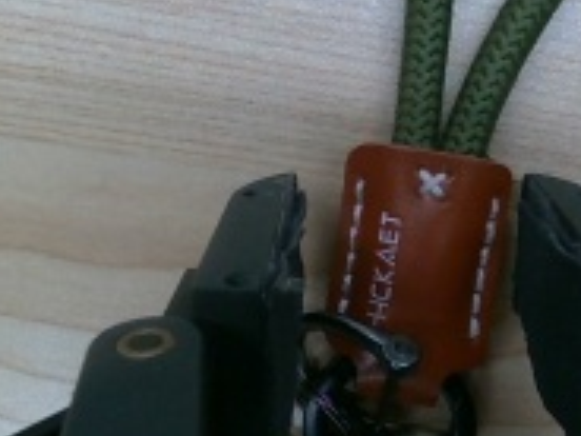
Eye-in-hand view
Query: Could you estimate how far point column 203, row 358 is from the camera (centimeters)? Tell me briefly.
Result: 6.9 centimetres from the camera.
Query: Tell me the distance from the viewpoint to point column 320, row 254. I need it in centimeters. Answer in a sentence.
Result: It's 10.6 centimetres away.
Query: At what distance from the camera does point column 314, row 4 appear (centimeters)? Tell me briefly.
Result: 10.8 centimetres from the camera.
Query: Say the depth of point column 172, row 39. I need it in centimeters. Tell me briefly.
Result: Maybe 11.2 centimetres.
Query: If I'm looking through this camera, how far away is point column 481, row 434 (centimeters)? Tell me briefly.
Result: Close to 11.4 centimetres.
Query: What's the z-distance of point column 491, row 409 from the camera (centimeters)? Tell me briefly.
Result: Estimated at 11.3 centimetres.
